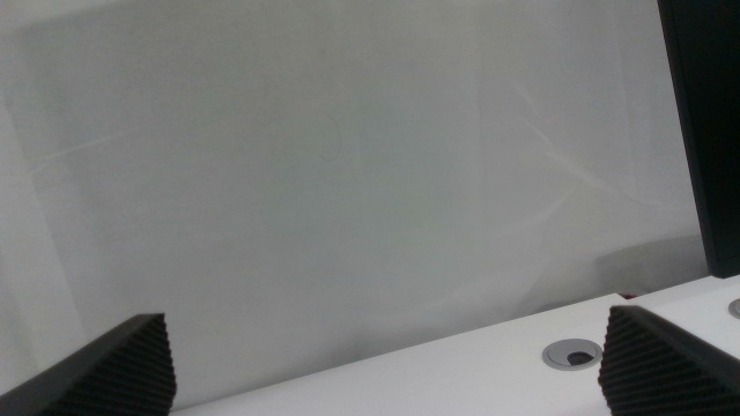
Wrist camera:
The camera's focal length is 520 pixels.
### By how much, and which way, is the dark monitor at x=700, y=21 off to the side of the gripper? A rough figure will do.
24 centimetres right.

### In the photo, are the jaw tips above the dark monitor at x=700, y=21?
No.

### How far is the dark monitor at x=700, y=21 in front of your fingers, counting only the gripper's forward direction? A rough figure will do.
32 centimetres.

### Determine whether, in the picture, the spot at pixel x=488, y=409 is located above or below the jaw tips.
Below.

